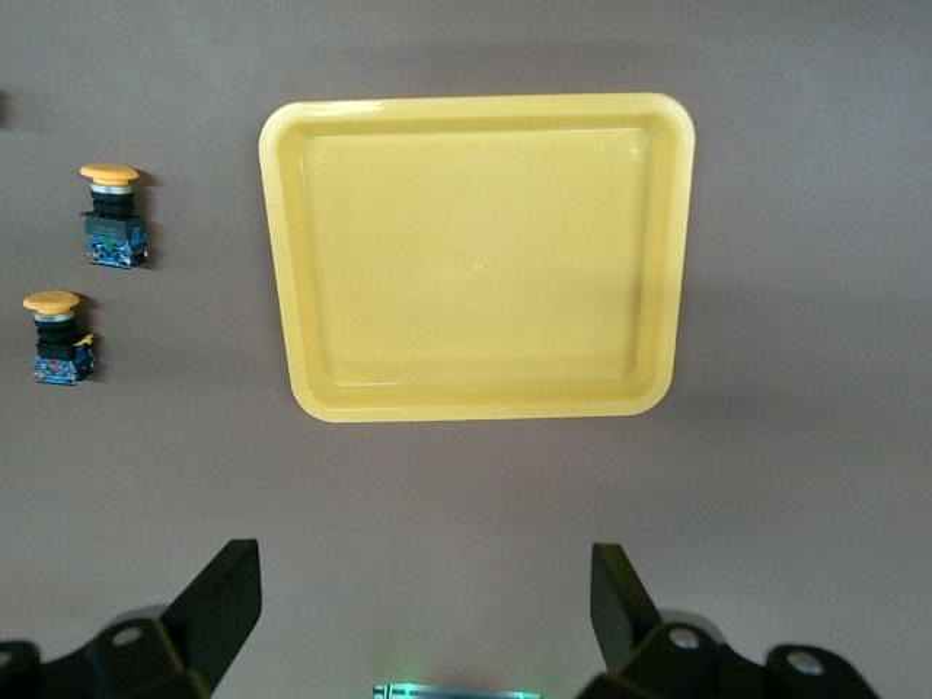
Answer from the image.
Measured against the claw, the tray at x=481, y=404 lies right.
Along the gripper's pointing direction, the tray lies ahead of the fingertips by 34.1 cm.
